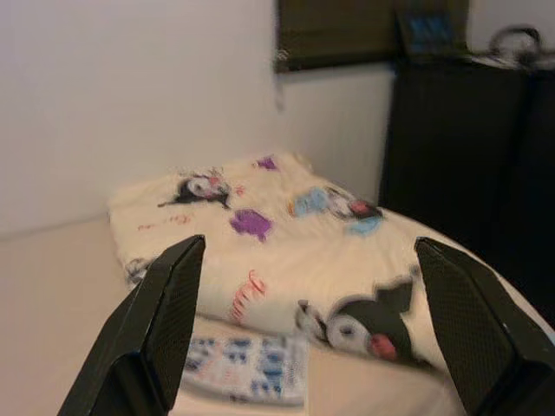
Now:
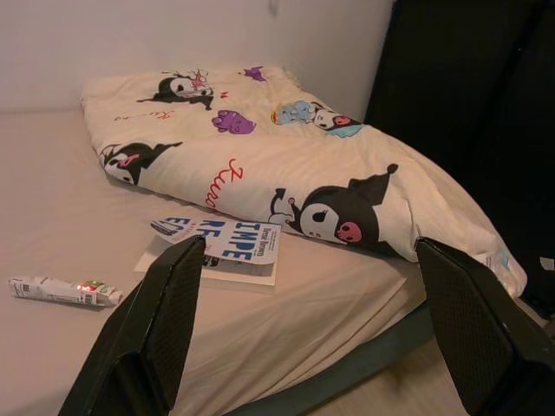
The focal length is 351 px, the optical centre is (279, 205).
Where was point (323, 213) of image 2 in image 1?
[350, 326]
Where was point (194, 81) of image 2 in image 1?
[210, 178]
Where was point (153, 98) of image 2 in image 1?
[173, 201]
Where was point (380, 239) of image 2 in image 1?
[413, 353]
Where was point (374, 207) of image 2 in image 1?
[402, 315]
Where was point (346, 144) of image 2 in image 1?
[365, 241]
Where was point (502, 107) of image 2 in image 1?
[519, 170]
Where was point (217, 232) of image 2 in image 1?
[243, 356]
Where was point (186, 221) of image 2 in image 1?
[211, 341]
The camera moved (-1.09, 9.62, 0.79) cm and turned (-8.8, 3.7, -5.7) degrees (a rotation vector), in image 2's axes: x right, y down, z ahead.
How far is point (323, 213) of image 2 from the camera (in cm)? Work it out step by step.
In image 1: (350, 326)
Lens distortion: small
Without the rotation = (350, 326) rotated by (8.8, -3.7, 5.7) degrees = (315, 272)
Parallax in y = 272 − 213 = 59 px
Pixels from centre = 272 − 205 = 67 px
Depth = (focal length × move down − pixels from centre × move ahead) / parallax = (351 × 9.62 − 67 × 0.79) / 59 = (3376.62 − 52.93) / 59 = 3323.69 / 59 = 56.3 cm
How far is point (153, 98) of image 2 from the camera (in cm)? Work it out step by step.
In image 1: (173, 201)
Lens distortion: small
Without the rotation = (173, 201) rotated by (8.8, -3.7, 5.7) degrees = (149, 134)
Parallax in y = 134 − 98 = 36 px
Pixels from centre = 134 − 205 = -71 px
Depth = (focal length × move down − pixels from centre × move ahead) / parallax = (351 × 9.62 − (-71) × 0.79) / 36 = (3376.62 − (-56.09)) / 36 = 3432.71 / 36 = 95.4 cm
